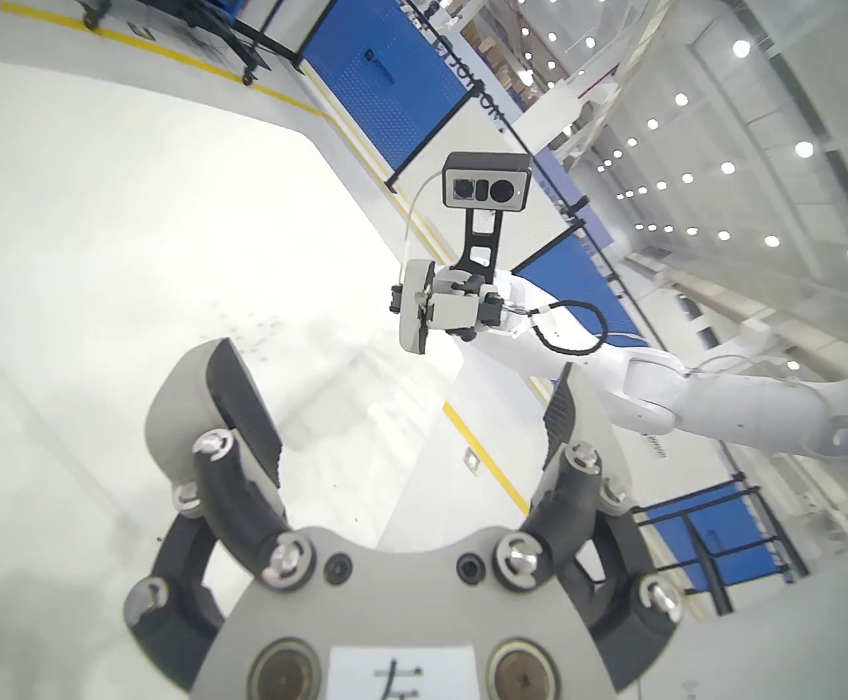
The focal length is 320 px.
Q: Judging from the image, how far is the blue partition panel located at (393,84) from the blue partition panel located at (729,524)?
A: 4.911m
